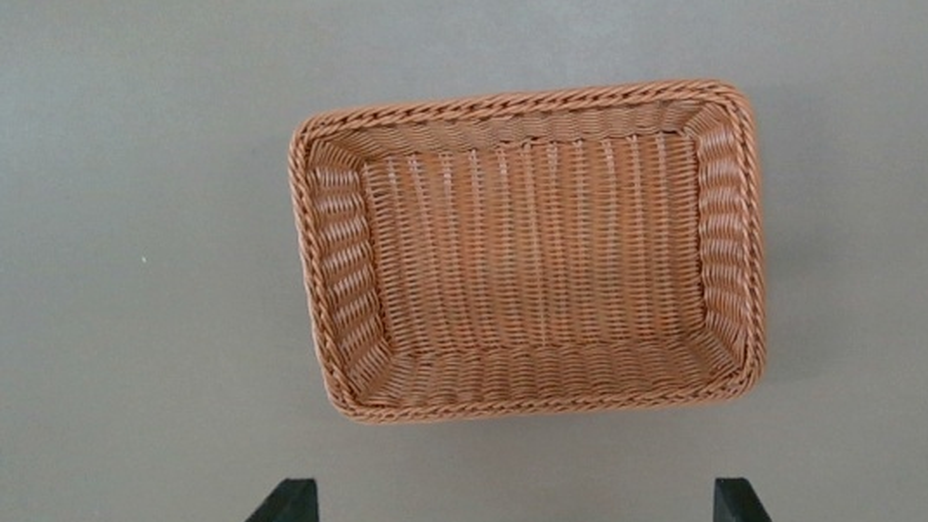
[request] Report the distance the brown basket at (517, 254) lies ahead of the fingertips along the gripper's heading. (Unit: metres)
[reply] 0.398 metres
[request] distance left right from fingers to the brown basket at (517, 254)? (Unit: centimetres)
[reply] left by 2.6 centimetres
